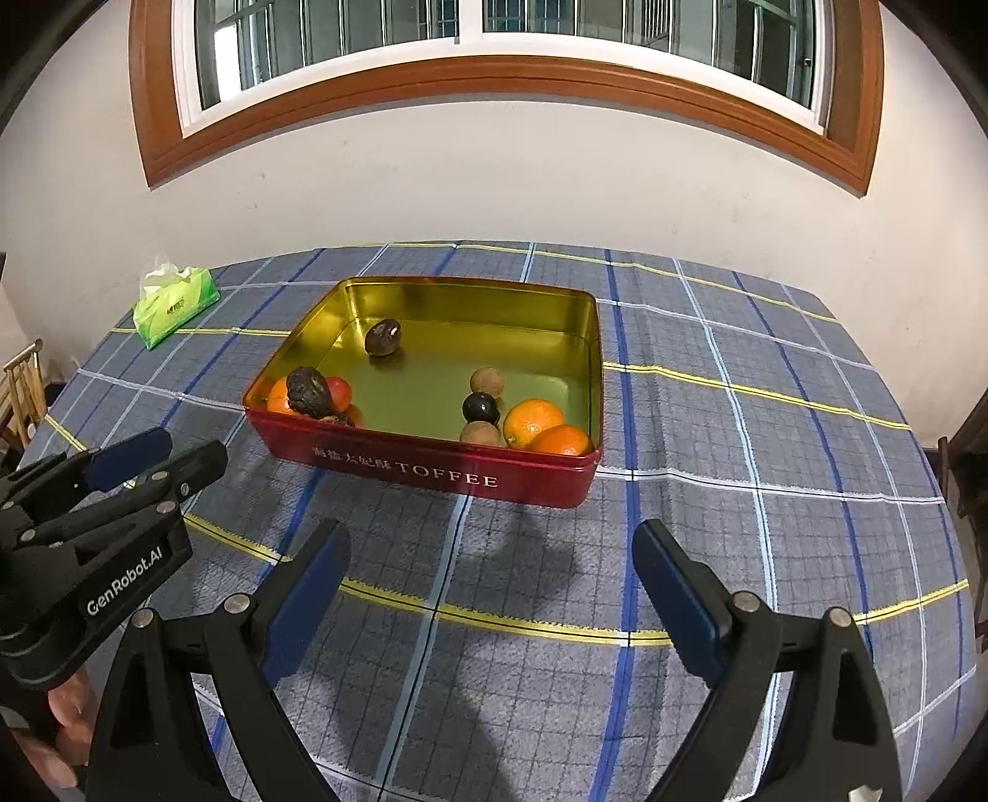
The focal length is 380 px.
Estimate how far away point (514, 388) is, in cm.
29.2
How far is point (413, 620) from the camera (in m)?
0.177
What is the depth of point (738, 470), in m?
0.236
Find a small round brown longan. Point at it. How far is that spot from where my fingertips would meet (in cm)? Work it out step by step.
Where the fingertips would meet: at (495, 523), depth ≈ 12.9 cm
Small round brown longan: at (478, 432), depth ≈ 23.6 cm
Ahead = object depth − fingertip depth = 23.6 − 12.9 = 10.7 cm
Right of the fingertips ≈ -0.9 cm
Down from the fingertips ≈ -2.8 cm
Straight-line distance = √(ahead² + right² + down²) = √(10.7² + (-0.9)² + (-2.8)²) = 11.1 cm
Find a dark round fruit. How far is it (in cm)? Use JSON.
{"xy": [310, 399], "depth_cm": 21.9}
